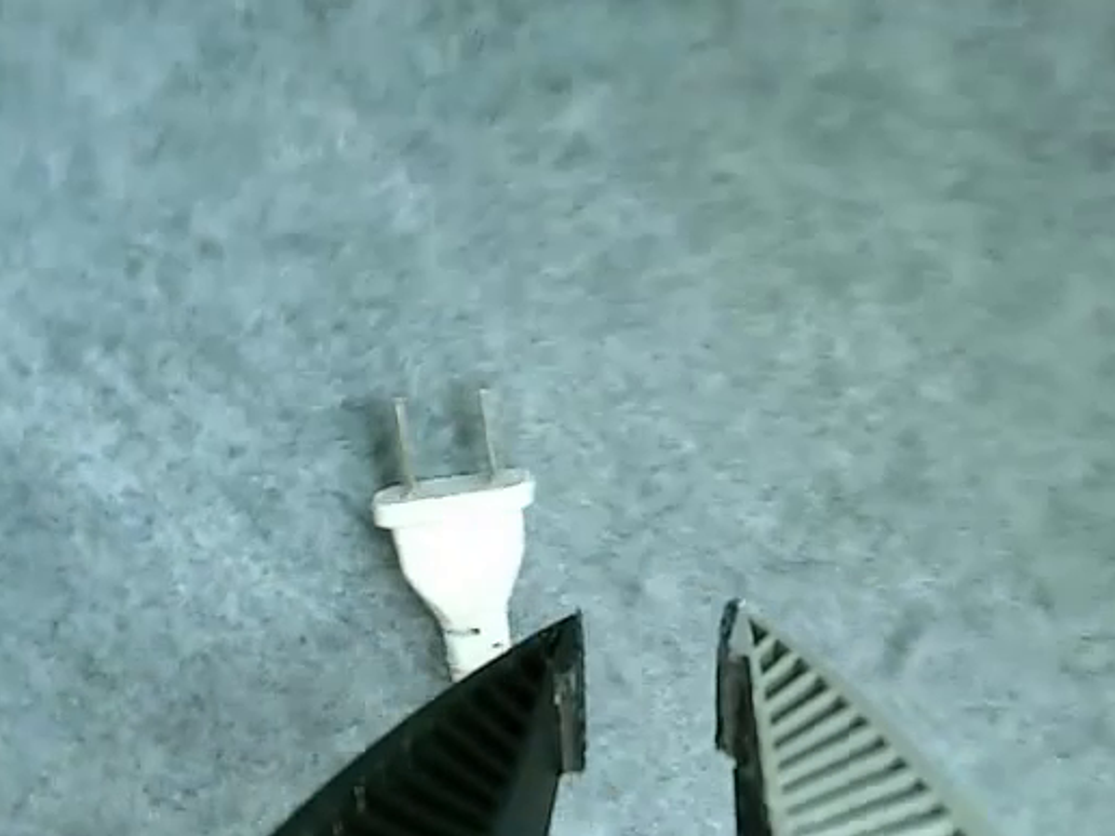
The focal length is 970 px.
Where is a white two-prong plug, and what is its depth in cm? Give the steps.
Pixel: (457, 526)
Edge pixels: (398, 555), (532, 489)
Span in the image = sqrt((532 - 398)^2 + (555 - 489)^2) = 149 px
Real span ≈ 2.4 cm
Depth = focal length * real span / span in the image = 970 * 2.4 / 149 = 15.6 cm
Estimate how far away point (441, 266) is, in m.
0.154
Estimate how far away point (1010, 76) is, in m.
0.156
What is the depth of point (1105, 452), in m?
0.173
